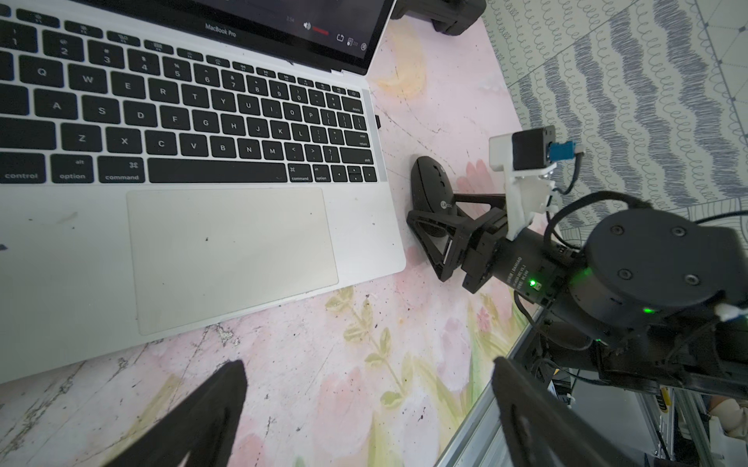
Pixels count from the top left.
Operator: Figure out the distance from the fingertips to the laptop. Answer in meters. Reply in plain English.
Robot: Estimated at 0.167 m.
